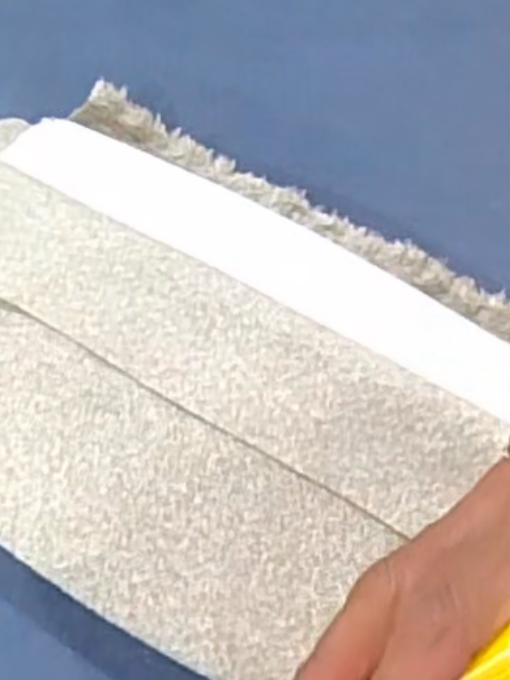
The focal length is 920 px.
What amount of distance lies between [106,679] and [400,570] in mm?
268

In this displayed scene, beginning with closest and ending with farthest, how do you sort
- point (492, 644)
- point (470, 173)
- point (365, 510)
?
point (492, 644)
point (365, 510)
point (470, 173)

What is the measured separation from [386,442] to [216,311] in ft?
0.363

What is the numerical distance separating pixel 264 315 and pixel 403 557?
22.4 cm

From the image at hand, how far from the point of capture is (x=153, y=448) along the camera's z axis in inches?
18.66

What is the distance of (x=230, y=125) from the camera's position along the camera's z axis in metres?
0.635

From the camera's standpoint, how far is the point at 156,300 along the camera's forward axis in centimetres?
49.8

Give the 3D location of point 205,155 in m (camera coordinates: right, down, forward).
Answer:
(-0.034, -0.127, 0.624)

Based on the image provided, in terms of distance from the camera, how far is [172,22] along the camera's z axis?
710 millimetres

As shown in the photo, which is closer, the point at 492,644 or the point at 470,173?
the point at 492,644

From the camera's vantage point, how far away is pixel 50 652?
0.504 m

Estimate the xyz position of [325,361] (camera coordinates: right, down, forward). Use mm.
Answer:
(36, 9, 470)

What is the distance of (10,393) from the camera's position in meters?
0.497

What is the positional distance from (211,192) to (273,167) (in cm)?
8.3

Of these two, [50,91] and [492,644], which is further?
[50,91]

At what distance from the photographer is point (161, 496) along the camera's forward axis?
0.463 metres

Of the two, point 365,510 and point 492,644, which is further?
point 365,510

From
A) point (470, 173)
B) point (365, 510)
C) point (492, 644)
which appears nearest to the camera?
point (492, 644)

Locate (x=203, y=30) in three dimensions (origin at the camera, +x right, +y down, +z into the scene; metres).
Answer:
(-0.042, -0.245, 0.704)

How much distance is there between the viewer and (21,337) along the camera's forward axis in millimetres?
511

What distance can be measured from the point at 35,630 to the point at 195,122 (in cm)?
33.1

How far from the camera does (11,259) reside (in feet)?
1.729

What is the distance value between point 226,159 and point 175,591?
293mm
